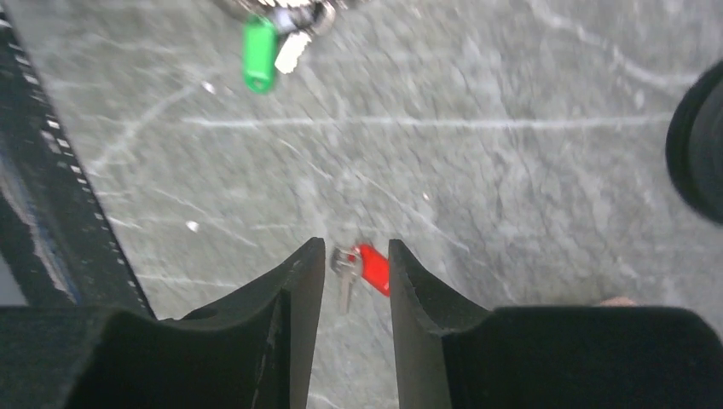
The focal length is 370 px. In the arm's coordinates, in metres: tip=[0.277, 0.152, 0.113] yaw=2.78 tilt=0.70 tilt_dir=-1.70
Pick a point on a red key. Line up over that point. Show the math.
Red key: pixel (368, 268)
Spot straight below the gripper: (391, 199)
Error right in the image: about -0.016 m
Error up in the image: about -0.051 m
Image right, in the arm's axes = (cos(yaw), sin(yaw)) = (cos(2.78), sin(2.78)) = (-0.935, 0.354)
Image up, in the arm's axes = (-sin(yaw), cos(yaw)) = (-0.354, -0.935)
Move = error right * image right + error up * image up = -0.016 * (-0.935, 0.354) + (-0.051) * (-0.354, -0.935) = (0.033, 0.042) m
Goal = tip + move = (0.277, 0.152) + (0.033, 0.042) = (0.310, 0.194) m
Length of the move = sqrt(0.033^2 + 0.042^2) = 0.053 m
Lined up before moving (within 0.02 m)? 0.053 >= 0.02, so no
